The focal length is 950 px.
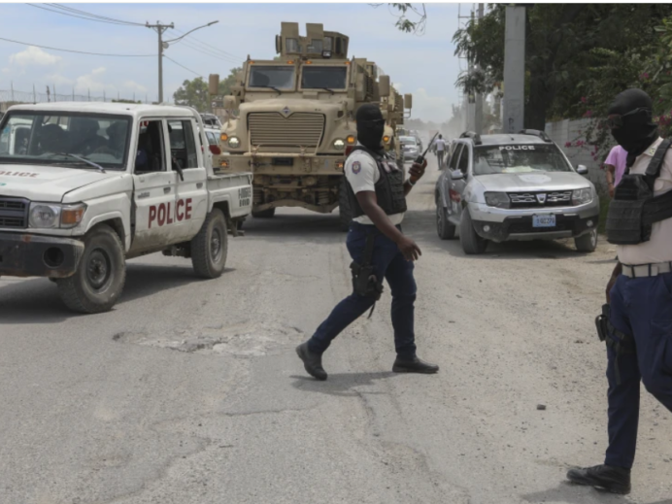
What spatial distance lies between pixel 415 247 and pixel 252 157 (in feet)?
33.5

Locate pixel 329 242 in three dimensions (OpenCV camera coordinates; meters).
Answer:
(-0.10, -0.15, 15.20)

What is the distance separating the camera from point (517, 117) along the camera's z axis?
67.9ft

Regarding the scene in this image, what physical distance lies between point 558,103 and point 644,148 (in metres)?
22.5

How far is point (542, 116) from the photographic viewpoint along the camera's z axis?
903 inches

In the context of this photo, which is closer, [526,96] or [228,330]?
[228,330]

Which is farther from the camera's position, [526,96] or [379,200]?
[526,96]

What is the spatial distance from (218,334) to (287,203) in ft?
28.0

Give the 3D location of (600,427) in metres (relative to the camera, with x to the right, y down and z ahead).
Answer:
(1.49, 0.99, 5.37)

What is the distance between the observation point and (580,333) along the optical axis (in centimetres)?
794

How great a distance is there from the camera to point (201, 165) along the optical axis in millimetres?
10825

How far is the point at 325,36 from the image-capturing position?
60.2ft

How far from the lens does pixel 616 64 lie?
1981 cm

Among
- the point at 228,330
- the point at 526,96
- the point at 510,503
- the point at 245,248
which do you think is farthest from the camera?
the point at 526,96

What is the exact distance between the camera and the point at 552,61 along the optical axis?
2213cm

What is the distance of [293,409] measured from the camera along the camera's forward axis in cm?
574

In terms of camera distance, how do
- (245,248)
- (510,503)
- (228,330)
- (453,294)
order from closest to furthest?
(510,503), (228,330), (453,294), (245,248)

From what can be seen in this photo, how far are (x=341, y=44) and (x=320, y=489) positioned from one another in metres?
15.4

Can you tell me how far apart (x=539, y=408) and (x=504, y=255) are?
7.71 metres

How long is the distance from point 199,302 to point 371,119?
3771 mm

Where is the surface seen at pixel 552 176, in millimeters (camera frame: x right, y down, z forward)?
(3064, -1074, 13538)

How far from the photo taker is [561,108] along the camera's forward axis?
86.9ft

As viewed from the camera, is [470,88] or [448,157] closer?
[448,157]
